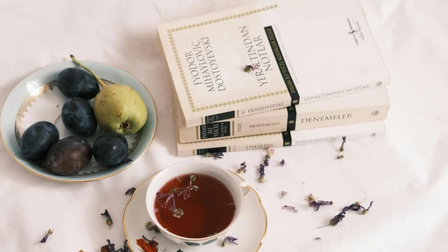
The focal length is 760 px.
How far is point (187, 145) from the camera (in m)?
0.827
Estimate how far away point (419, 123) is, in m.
0.857
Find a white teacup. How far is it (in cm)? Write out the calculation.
Pixel: (196, 171)
Edges: (145, 199), (248, 190)
Span in pixels = √((248 - 145)² + (199 - 190)²) = 103 px
Real span ≈ 10.0 cm
Depth = focal length · real span / span in pixels = 760 · 10.0 / 103 = 73.8 cm
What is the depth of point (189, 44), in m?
0.852
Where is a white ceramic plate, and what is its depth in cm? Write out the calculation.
Pixel: (50, 109)
Edges: (0, 113), (155, 124)
Span in pixels = √((155 - 0)² + (124 - 113)²) = 155 px
Real span ≈ 17.2 cm
Depth = focal length · real span / span in pixels = 760 · 17.2 / 155 = 84.3 cm
